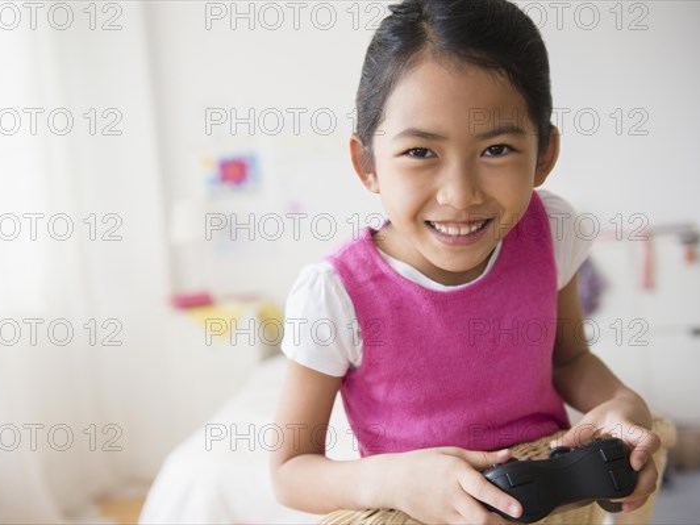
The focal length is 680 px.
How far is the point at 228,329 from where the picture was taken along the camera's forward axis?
2.51m

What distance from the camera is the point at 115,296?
103 inches

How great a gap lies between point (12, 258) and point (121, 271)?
672mm

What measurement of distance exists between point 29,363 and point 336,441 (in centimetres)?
113

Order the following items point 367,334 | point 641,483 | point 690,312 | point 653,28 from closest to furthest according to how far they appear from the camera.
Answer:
point 641,483
point 367,334
point 653,28
point 690,312

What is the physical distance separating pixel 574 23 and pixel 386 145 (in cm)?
161

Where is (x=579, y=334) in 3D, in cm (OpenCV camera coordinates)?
(29, 9, 86)

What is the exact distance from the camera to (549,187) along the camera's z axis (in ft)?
8.32

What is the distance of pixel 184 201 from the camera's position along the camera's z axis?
8.71 feet

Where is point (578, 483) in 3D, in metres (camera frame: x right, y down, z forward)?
(0.17, 0.17, 0.53)

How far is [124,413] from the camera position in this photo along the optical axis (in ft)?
8.52

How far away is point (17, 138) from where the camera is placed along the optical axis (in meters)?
2.04

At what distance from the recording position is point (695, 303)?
2188 mm

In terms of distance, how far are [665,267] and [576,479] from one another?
6.20 ft

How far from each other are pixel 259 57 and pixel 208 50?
213 millimetres

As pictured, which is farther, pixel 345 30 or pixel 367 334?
pixel 345 30

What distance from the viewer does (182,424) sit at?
2.59 meters

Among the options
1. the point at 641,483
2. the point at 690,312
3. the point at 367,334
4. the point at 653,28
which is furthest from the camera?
the point at 690,312

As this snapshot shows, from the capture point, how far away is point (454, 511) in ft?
1.77

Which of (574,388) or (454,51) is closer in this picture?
(454,51)

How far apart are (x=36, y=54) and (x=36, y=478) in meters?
1.32

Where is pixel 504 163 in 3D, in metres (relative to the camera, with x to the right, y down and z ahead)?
(0.14, -0.09, 0.62)
